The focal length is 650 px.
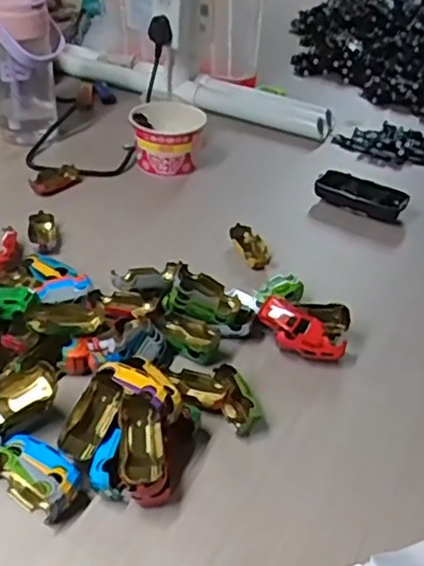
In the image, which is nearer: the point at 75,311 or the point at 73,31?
the point at 75,311

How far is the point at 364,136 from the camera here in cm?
87.9

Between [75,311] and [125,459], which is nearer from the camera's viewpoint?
[125,459]

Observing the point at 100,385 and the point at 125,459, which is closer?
the point at 125,459

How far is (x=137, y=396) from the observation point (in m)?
0.468

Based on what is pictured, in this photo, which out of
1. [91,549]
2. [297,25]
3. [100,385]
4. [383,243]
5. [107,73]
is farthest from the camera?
[297,25]

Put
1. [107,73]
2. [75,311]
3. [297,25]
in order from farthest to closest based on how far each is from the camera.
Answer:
1. [297,25]
2. [107,73]
3. [75,311]

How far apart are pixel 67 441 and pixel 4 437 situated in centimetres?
5.1

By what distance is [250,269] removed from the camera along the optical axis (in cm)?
68.3

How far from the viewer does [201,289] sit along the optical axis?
1.936 ft

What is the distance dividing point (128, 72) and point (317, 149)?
347mm

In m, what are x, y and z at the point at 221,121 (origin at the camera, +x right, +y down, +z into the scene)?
(0.013, -0.226, 0.926)

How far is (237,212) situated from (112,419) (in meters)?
0.367

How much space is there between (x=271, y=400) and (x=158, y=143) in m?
0.396

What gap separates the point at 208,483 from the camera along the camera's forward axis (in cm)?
47.1

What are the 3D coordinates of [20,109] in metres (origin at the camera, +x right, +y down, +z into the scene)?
(-0.257, -0.232, 0.890)

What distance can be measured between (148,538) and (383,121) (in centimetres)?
65.7

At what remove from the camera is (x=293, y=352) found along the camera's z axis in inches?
22.67

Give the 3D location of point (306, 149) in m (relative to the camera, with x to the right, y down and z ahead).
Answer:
(0.125, -0.175, 0.870)

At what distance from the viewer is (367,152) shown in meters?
0.852

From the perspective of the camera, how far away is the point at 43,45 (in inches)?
31.93

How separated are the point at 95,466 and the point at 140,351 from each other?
0.420 ft

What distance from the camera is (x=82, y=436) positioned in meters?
0.475
